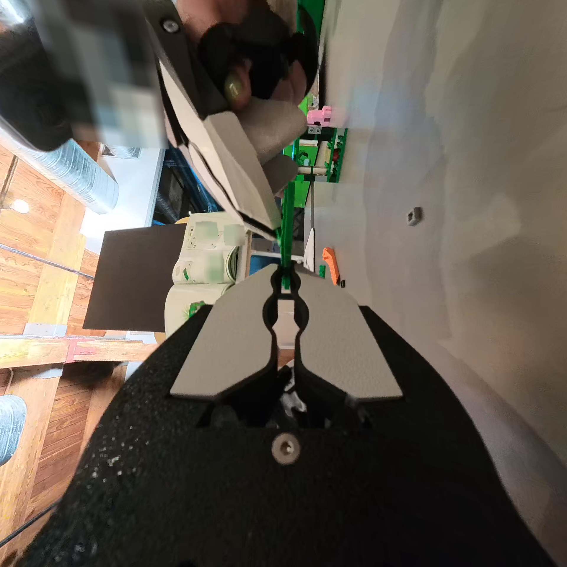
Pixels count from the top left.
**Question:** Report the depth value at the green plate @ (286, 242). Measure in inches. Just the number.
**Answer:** 4.2

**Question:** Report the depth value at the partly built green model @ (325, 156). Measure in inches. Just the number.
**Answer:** 13.0

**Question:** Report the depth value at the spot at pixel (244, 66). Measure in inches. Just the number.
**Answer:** 4.4

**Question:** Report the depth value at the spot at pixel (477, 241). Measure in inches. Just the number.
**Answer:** 3.7

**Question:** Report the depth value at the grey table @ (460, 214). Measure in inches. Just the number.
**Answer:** 4.1

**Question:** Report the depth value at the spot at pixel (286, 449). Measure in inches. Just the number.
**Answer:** 2.1

